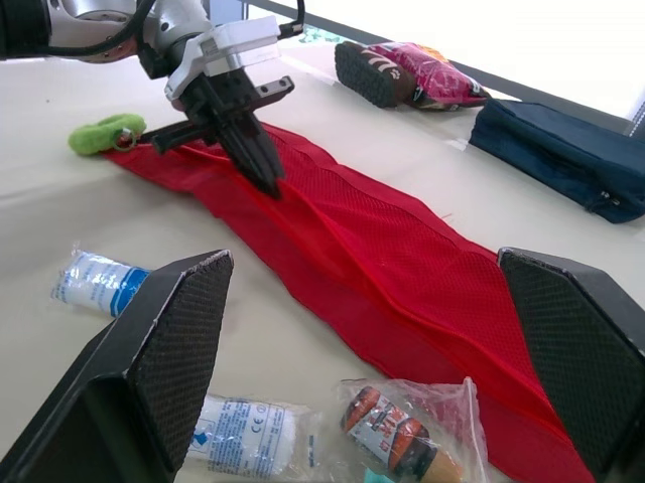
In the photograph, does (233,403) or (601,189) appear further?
(601,189)

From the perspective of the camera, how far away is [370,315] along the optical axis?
261mm

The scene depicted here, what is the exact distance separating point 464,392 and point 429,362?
0.093 feet

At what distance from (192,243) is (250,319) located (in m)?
0.09

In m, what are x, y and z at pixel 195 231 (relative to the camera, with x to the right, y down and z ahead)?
(-0.103, -0.008, 0.314)

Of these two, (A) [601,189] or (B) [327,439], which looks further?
(A) [601,189]

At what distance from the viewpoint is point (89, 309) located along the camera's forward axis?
24.9cm

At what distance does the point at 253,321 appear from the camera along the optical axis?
25.6cm

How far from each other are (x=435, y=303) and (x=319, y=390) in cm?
10.2

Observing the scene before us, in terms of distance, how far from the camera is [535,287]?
0.276ft

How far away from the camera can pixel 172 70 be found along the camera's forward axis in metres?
0.31

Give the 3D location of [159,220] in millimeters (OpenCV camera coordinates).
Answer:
(-135, -18, 320)

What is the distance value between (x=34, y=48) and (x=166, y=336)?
0.987 ft

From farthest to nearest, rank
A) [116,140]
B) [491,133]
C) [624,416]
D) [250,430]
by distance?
[491,133] → [116,140] → [250,430] → [624,416]

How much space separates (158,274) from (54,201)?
0.32 metres

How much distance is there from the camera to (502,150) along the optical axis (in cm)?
49.4

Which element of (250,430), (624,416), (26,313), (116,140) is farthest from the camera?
(116,140)

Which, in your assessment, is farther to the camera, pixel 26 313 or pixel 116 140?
pixel 116 140

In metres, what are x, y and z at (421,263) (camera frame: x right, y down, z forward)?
(0.075, 0.016, 0.300)

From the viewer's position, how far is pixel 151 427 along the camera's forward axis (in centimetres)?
6.1

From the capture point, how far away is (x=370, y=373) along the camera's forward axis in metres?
0.24

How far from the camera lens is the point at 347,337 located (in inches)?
9.87

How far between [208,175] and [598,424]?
0.34 meters
